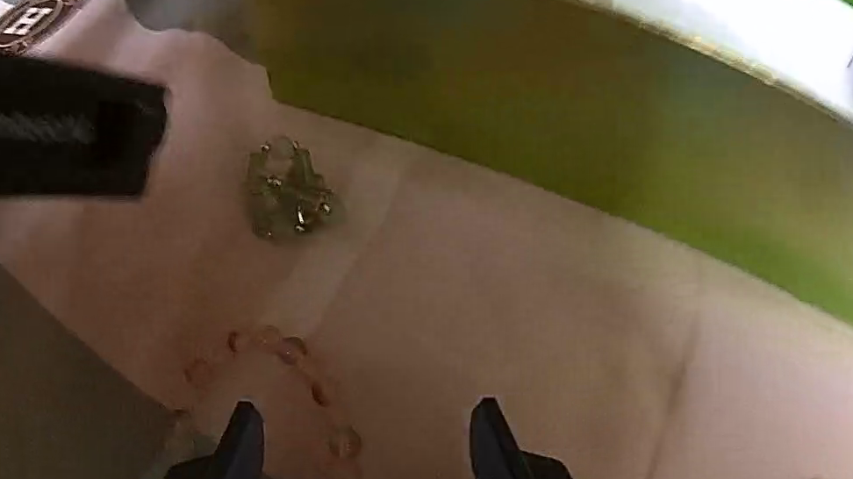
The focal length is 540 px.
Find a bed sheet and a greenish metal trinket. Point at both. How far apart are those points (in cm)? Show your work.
Bed sheet: pixel (598, 320), depth ≈ 14.5 cm
Greenish metal trinket: pixel (290, 187), depth ≈ 16.2 cm
Offset across the image ≈ 9.8 cm
Depth offset = 16.2 - 14.5 = 1.7 cm
Distance = √(offset across the image² + depth offset²) = √(9.8² + 1.7²) = 9.9 cm
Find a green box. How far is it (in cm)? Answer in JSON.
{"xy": [554, 101], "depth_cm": 13.8}
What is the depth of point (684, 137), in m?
0.124
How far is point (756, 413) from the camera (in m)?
0.127
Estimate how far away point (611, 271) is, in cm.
15.3
